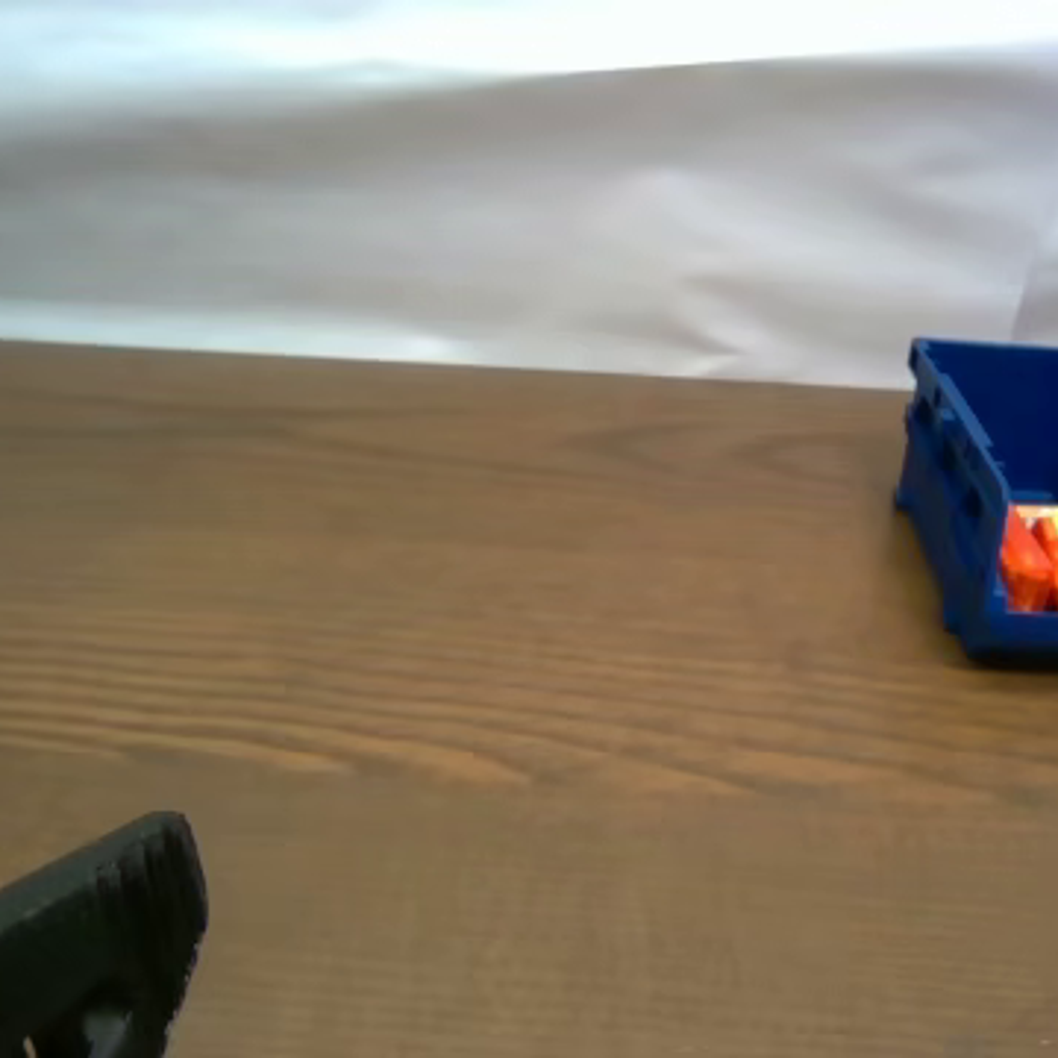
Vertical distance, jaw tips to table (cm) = 16
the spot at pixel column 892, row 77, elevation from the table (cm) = 18
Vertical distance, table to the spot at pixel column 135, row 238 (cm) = 7
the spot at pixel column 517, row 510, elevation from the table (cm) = 0
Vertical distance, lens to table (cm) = 25
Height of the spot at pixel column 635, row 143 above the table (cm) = 14
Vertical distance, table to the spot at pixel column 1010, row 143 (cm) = 15
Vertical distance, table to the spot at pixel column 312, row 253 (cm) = 7
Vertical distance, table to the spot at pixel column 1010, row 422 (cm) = 4
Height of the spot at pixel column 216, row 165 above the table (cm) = 12
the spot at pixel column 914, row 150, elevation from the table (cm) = 15
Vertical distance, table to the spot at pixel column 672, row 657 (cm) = 0
